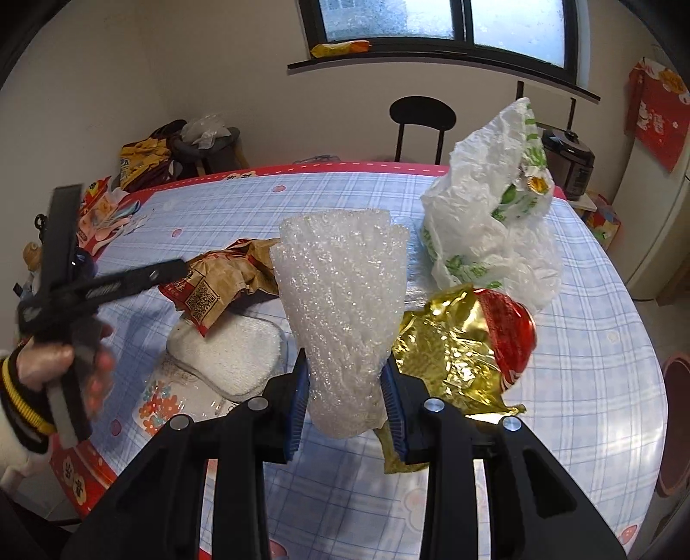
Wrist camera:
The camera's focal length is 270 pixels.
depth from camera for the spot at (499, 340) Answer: Approximately 19.8 cm.
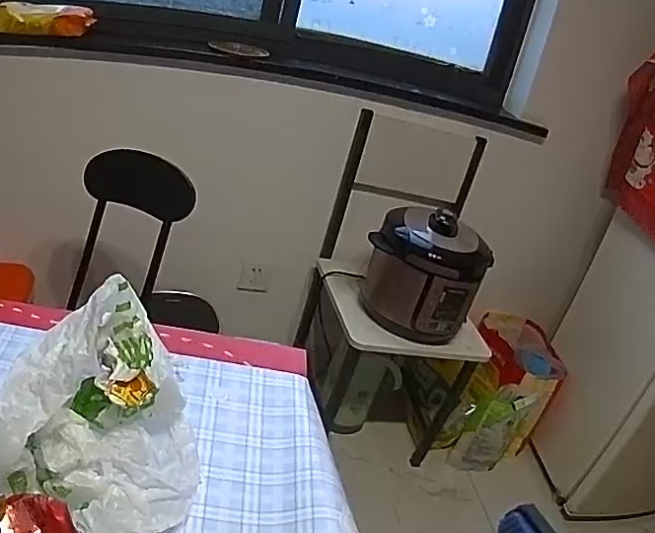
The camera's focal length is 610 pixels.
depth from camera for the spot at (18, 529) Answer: Approximately 38.4 cm.
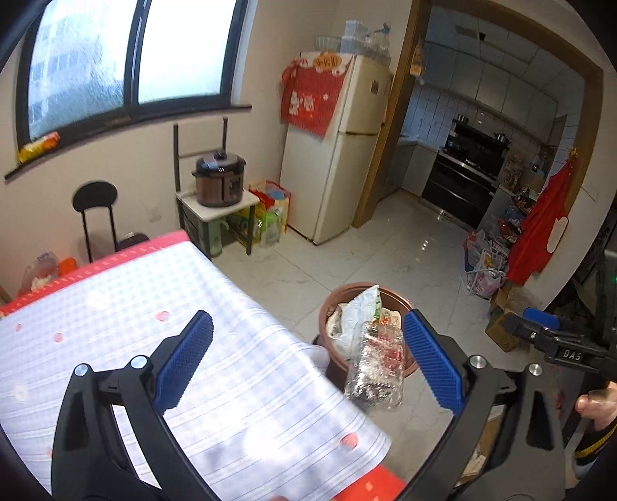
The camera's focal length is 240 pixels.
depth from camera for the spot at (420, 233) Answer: Approximately 235.0 cm.
